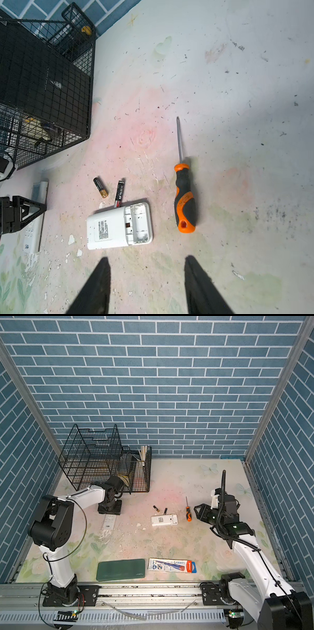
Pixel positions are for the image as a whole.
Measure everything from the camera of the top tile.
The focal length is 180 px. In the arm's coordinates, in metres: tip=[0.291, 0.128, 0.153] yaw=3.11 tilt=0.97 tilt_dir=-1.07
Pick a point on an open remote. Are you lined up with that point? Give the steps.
Open remote: pixel (120, 226)
Spot straight below the gripper: (216, 245)
Error right in the picture ≈ -0.132 m
Error up in the picture ≈ 0.020 m
Picture right, in the arm's axes = (cos(yaw), sin(yaw)) = (cos(3.11), sin(3.11)) = (-1.000, 0.032)
Picture up, in the arm's axes = (-sin(yaw), cos(yaw)) = (-0.032, -1.000)
Move = error right × picture right + error up × picture up = -0.132 × (-1.000, 0.032) + 0.020 × (-0.032, -1.000) = (0.131, -0.024) m
Goal = tip + move = (0.291, 0.128) + (0.131, -0.024) = (0.422, 0.104) m
Length of the move = √(0.131² + (-0.024)²) = 0.133 m
Lined up (within 0.02 m)? 0.133 ≥ 0.02, so no
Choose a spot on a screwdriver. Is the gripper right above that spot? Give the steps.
Screwdriver: pixel (184, 201)
Spot straight below the gripper: (216, 245)
Error right in the picture ≈ -0.024 m
Error up in the picture ≈ 0.045 m
Picture right, in the arm's axes = (cos(yaw), sin(yaw)) = (cos(3.11), sin(3.11)) = (-1.000, 0.032)
Picture up, in the arm's axes = (-sin(yaw), cos(yaw)) = (-0.032, -1.000)
Move = error right × picture right + error up × picture up = -0.024 × (-1.000, 0.032) + 0.045 × (-0.032, -1.000) = (0.023, -0.046) m
Goal = tip + move = (0.291, 0.128) + (0.023, -0.046) = (0.314, 0.082) m
Length of the move = √(0.023² + (-0.046)²) = 0.051 m
Lined up (within 0.02 m)? 0.051 ≥ 0.02, so no
